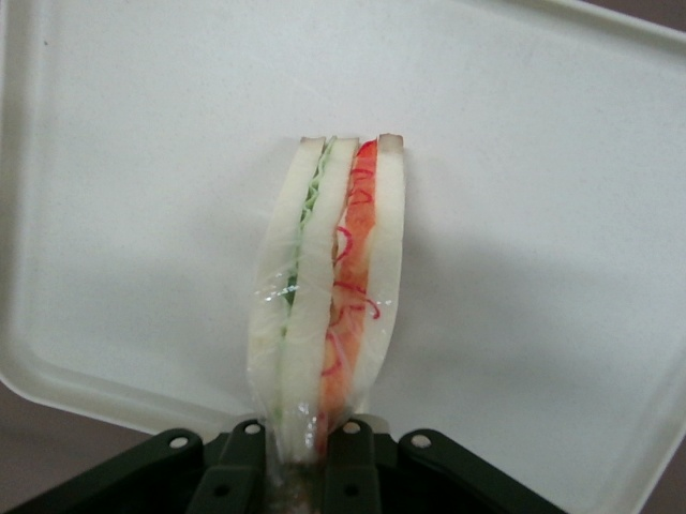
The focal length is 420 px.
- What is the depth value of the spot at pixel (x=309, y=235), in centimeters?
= 13.6
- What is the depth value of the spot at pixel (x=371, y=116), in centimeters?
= 19.7
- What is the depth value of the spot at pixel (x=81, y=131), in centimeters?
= 20.5
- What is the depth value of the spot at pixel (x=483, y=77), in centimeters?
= 19.0
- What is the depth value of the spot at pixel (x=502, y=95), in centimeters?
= 19.1
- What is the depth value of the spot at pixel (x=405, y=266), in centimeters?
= 21.4
